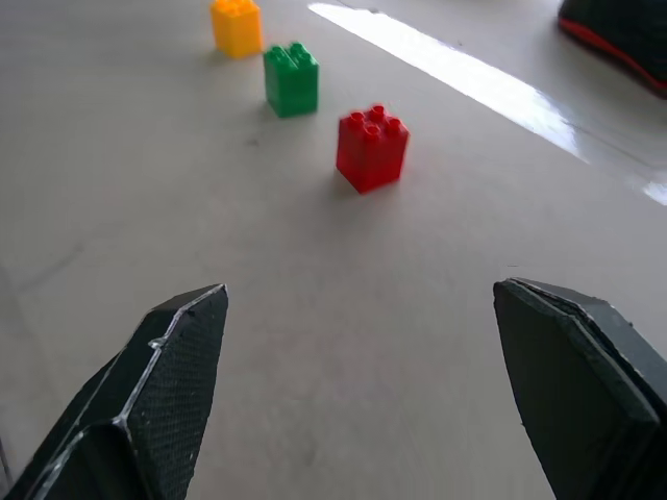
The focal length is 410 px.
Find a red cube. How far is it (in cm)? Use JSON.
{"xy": [372, 147], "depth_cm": 22.8}
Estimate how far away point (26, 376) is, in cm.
16.9
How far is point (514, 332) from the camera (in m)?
0.089
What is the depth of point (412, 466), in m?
0.148
